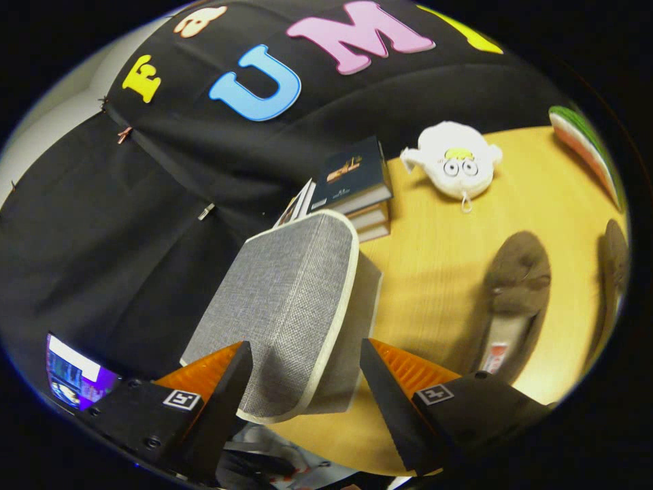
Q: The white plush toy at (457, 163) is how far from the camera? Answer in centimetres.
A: 31.4
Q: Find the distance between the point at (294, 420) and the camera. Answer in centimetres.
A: 25.5
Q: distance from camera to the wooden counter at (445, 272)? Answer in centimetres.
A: 30.6
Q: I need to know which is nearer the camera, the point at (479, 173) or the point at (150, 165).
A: point at (479, 173)
